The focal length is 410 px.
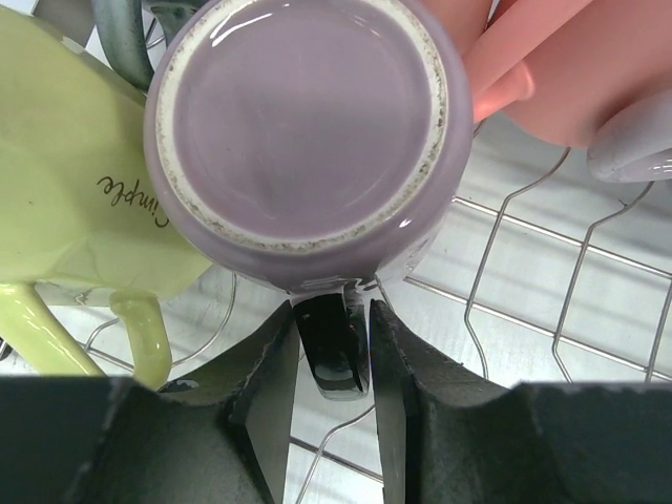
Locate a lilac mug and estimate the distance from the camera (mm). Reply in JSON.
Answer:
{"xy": [306, 126], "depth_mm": 94}

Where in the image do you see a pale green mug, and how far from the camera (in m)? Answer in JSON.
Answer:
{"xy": [63, 201], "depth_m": 0.092}

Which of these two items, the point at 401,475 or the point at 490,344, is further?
the point at 490,344

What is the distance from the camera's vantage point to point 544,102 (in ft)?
0.489

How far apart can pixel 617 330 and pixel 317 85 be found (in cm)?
20.3

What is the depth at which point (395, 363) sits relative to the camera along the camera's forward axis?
8.7cm

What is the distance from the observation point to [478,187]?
22.1 cm

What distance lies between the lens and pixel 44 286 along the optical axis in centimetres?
10.5

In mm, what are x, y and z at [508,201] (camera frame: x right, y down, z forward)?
(92, -29, 219)

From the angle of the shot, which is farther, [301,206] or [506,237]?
[506,237]

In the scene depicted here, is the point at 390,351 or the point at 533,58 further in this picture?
the point at 533,58

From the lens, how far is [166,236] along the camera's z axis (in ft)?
0.439

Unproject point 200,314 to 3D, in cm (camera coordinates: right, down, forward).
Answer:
(-7.3, 3.1, 22.1)

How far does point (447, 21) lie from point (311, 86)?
5.2cm

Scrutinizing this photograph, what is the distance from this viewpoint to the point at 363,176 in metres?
0.091

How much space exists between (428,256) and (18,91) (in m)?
0.180

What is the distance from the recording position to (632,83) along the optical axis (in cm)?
12.2

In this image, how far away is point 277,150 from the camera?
0.308 ft

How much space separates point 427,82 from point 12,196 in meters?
0.091
